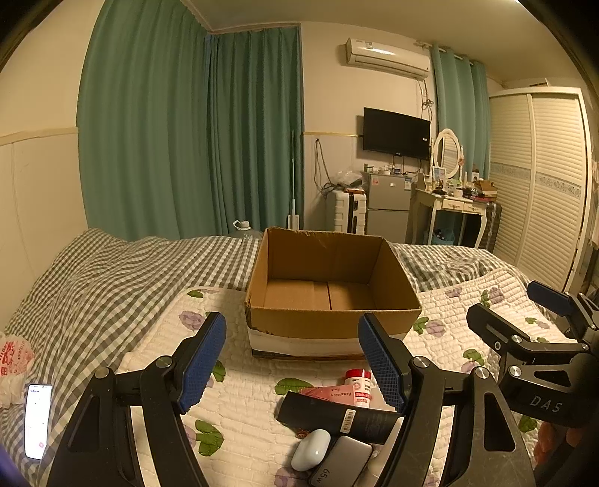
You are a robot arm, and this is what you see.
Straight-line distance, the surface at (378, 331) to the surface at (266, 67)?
Around 250.3 centimeters.
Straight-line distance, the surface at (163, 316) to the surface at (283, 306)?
Around 20.4 centimeters.
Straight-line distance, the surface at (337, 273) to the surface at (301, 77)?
Around 217.0 centimeters.
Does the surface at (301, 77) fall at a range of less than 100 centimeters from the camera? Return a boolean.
false
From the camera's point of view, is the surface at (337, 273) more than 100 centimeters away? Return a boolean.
false
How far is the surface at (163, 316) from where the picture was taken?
Depth: 31.3 centimeters.
